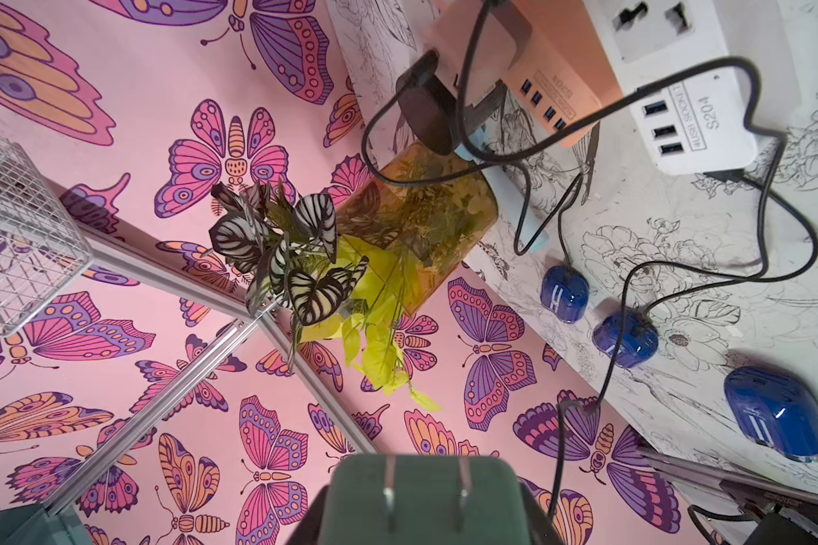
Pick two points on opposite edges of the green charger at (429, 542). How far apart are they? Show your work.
Physical size: about 3.9 cm
Edge pixels: (318, 542), (531, 542)
Size in the image = 531 - 318 = 213 px
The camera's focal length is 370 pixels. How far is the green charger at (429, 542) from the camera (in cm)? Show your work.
Depth = focal length * physical size / size in the image = 370 * 3.9 / 213 = 6.8 cm
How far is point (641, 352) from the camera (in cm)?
36.9
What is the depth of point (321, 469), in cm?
76.5
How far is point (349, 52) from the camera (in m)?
0.48
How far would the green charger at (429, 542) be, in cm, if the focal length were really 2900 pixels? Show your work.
Depth = focal length * physical size / size in the image = 2900 * 3.9 / 213 = 53.1 cm
